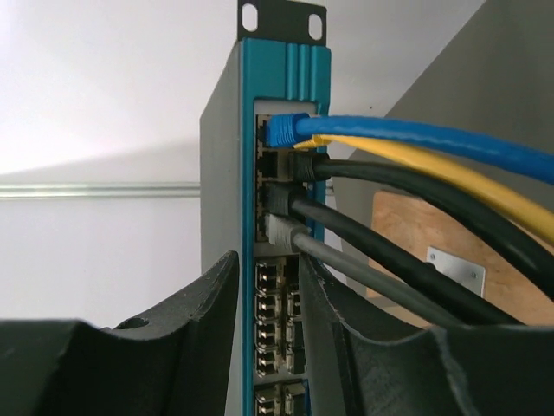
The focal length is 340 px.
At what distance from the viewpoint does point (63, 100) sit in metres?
0.47

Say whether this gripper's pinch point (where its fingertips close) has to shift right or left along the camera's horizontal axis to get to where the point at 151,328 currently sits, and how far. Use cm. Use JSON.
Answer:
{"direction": "left", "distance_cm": 2.2}

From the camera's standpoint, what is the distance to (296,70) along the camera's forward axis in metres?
0.16

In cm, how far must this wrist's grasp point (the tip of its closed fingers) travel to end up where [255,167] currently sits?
4.3

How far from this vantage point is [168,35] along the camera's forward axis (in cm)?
38.4

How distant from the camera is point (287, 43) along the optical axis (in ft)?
0.52

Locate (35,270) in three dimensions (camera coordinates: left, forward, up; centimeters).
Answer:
(50.6, 70.1, -12.5)

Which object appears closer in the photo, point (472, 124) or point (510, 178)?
point (510, 178)

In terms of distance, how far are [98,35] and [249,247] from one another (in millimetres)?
355

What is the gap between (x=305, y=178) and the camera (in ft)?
0.48

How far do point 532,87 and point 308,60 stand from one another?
0.30 metres

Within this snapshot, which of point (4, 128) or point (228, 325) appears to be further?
point (4, 128)

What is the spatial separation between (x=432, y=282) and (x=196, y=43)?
40.5 centimetres

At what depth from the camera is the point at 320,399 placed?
8.5 cm

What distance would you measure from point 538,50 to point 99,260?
805 millimetres

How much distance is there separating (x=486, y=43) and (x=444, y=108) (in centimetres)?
8.9

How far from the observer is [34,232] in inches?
28.20

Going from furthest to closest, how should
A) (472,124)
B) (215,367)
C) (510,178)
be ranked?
(472,124) → (510,178) → (215,367)

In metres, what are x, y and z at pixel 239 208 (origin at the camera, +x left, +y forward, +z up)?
(0.018, 0.164, 0.001)

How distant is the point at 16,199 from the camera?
72.0cm

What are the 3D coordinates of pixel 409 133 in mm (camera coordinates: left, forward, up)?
(-35, 88, 20)

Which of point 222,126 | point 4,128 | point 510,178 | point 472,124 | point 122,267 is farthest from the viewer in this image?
point 122,267

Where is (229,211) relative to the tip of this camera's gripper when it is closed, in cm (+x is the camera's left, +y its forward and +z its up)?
(2.2, 3.6, 2.0)

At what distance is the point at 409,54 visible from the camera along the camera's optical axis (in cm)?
45.4

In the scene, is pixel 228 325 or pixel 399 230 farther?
pixel 399 230

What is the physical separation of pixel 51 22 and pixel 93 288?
53.7 centimetres

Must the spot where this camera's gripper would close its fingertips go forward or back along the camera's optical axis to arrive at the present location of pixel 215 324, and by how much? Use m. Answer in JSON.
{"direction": "back", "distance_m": 0.061}
